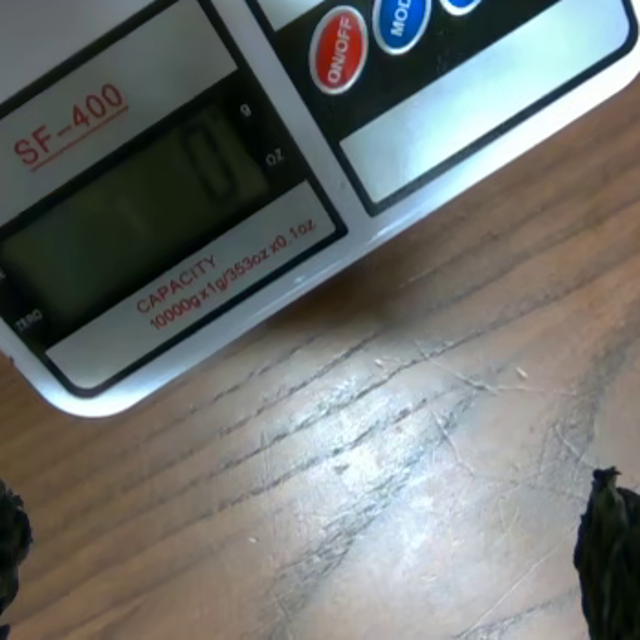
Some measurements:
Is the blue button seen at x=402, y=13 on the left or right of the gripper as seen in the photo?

Easy: right.

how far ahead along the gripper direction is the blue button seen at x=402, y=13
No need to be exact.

About 6cm along the axis.

